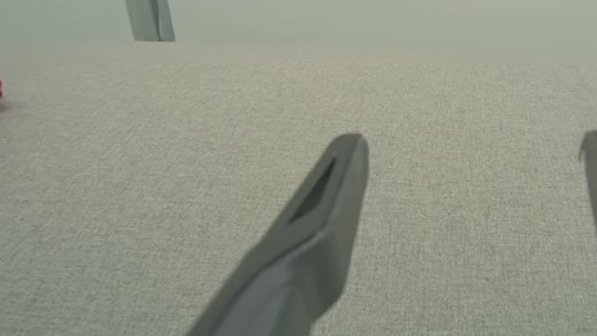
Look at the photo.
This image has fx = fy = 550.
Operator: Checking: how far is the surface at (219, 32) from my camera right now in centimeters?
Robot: 94.1 cm.
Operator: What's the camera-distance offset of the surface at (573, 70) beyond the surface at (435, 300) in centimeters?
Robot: 20.3 cm.
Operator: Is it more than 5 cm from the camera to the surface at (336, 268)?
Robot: Yes.
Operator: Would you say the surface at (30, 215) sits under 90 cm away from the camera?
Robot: Yes.
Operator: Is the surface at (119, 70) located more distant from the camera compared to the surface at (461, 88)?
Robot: Yes.
